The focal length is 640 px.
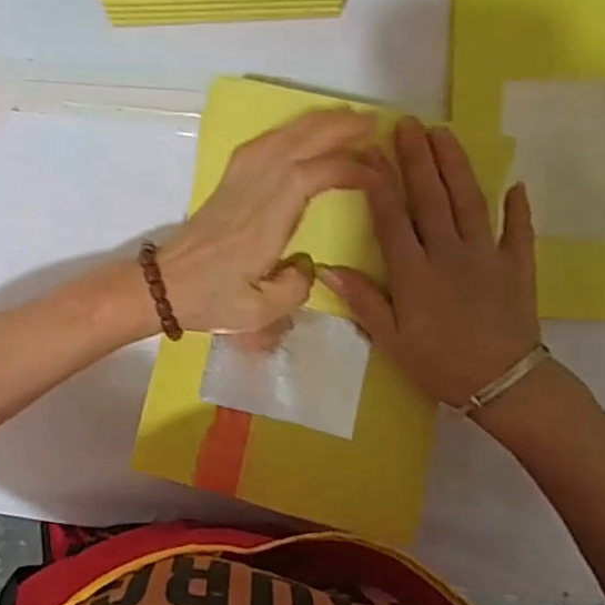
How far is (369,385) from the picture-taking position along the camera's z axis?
0.377m

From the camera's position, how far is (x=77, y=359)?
0.314 metres

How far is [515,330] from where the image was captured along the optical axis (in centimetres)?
34.9

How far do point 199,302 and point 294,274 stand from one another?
5.1 centimetres

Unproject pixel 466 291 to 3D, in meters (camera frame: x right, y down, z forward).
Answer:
(0.078, -0.006, 0.354)

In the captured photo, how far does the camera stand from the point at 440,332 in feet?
1.146

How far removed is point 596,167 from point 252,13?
0.250 m

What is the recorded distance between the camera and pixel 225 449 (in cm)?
36.7

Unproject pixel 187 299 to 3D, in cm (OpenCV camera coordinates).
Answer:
(-6.2, -0.2, 32.9)

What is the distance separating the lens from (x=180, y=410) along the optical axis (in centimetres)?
36.6

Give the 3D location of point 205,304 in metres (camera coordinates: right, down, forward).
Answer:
(-0.051, 0.001, 0.326)

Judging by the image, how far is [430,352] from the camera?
0.350 meters

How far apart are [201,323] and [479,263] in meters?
0.146

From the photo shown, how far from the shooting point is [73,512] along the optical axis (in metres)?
0.448

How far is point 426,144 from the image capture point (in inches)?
14.25
